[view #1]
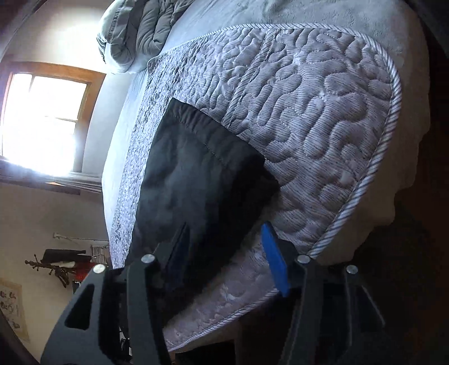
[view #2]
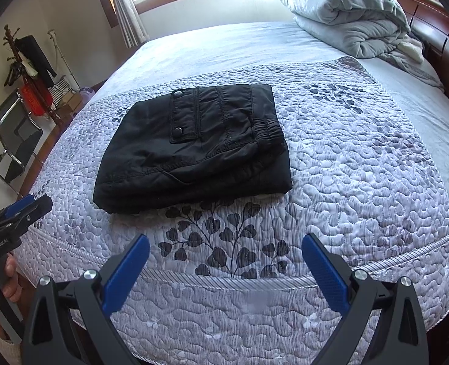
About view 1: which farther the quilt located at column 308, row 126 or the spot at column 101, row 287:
The quilt located at column 308, row 126.
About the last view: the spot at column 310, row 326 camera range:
0.169 m.
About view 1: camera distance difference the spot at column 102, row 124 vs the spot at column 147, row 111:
1.121 m.
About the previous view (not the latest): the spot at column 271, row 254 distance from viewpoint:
0.095 m.
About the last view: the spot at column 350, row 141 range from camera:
0.299 m.
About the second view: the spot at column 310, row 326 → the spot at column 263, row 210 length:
0.184 m.
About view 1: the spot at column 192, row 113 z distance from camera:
0.195 m.
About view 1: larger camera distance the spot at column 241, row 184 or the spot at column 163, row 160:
The spot at column 163, row 160.
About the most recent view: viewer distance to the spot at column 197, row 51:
0.769 m.
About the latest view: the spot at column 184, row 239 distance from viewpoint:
0.266 m.
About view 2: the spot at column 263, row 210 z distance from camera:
0.268 m.
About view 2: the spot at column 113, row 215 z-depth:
0.305 m.
